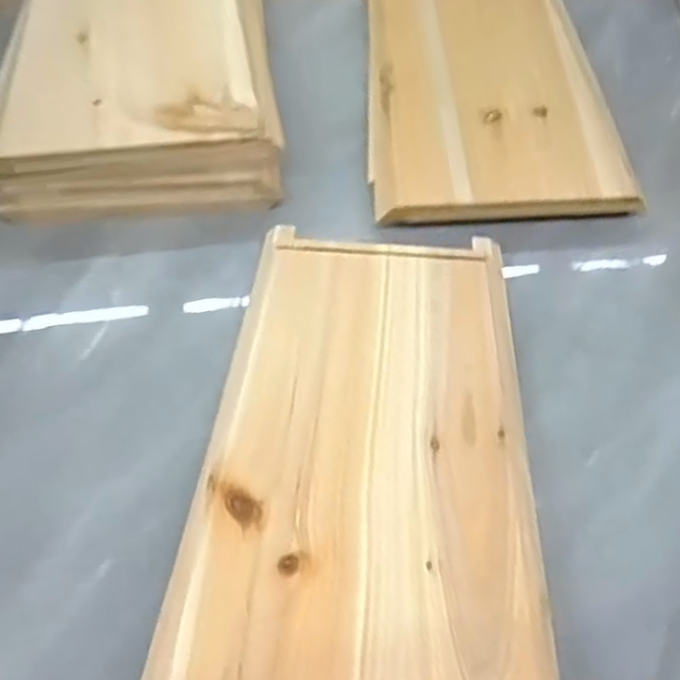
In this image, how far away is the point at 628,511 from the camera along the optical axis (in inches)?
20.05

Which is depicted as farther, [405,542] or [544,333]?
[544,333]

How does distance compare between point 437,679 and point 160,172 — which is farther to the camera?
point 160,172

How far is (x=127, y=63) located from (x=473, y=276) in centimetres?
37.7

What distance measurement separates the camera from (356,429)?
0.50m

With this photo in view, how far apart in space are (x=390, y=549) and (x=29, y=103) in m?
0.50

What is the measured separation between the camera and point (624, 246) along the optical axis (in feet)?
2.09

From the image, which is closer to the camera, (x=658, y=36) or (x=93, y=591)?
(x=93, y=591)

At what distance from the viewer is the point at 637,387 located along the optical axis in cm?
56.8

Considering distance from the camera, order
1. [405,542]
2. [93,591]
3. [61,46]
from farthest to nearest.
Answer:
[61,46] > [93,591] > [405,542]

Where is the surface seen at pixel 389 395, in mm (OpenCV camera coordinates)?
(37, 41, 516)

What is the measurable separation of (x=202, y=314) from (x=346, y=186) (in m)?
0.18

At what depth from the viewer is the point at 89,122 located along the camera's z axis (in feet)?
2.09

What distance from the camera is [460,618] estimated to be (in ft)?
1.37

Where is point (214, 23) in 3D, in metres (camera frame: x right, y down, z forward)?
(-0.118, -0.300, 0.719)

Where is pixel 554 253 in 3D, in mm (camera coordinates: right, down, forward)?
(196, -78, 641)

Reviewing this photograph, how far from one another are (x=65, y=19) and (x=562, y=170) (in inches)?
19.34

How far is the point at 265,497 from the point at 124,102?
1.264ft

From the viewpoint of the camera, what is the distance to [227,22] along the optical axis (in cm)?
72.2

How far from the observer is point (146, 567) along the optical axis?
20.05 inches

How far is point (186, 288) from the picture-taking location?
0.64m

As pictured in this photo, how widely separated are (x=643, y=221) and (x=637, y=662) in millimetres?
399

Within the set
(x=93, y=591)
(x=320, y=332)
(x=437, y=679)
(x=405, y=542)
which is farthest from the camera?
(x=320, y=332)
